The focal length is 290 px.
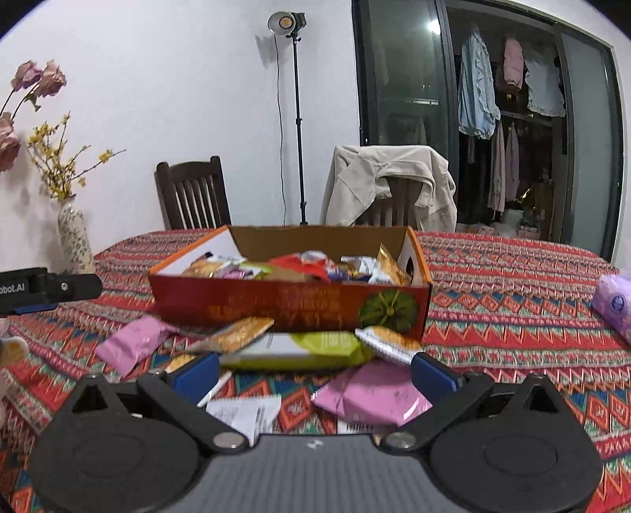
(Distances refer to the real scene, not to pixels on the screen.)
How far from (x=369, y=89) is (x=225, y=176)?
1182mm

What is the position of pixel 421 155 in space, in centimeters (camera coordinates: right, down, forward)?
(43.3, -53.5, 106.9)

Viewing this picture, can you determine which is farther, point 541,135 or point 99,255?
point 541,135

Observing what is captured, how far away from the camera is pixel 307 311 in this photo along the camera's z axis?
0.964 ft

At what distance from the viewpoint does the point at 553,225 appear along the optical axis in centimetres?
272.6

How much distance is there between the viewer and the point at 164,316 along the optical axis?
1.133 feet

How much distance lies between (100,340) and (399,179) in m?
1.17

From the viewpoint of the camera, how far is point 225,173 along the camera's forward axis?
1.29 m

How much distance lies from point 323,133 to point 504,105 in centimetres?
202.6

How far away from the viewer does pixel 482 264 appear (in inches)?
19.04

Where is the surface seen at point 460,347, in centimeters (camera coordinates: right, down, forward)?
(15.1, 6.5, 27.9)

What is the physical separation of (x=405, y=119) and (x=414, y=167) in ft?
3.25

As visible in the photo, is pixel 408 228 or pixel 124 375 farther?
pixel 408 228

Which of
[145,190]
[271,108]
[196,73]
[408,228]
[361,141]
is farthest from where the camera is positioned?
[361,141]

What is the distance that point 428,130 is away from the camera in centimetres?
175.7

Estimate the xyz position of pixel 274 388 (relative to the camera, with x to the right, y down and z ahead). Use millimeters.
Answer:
(-37, 91, 246)

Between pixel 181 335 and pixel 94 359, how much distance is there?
0.397 feet

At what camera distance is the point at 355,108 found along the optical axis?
168.6 cm

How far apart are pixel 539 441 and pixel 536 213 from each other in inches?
163.29

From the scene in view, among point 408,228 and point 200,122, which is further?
point 200,122

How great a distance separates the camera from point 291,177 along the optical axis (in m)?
1.83

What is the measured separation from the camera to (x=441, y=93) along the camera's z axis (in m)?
1.58

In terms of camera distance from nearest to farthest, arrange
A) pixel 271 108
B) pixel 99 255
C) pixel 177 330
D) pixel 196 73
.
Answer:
pixel 177 330 < pixel 99 255 < pixel 196 73 < pixel 271 108
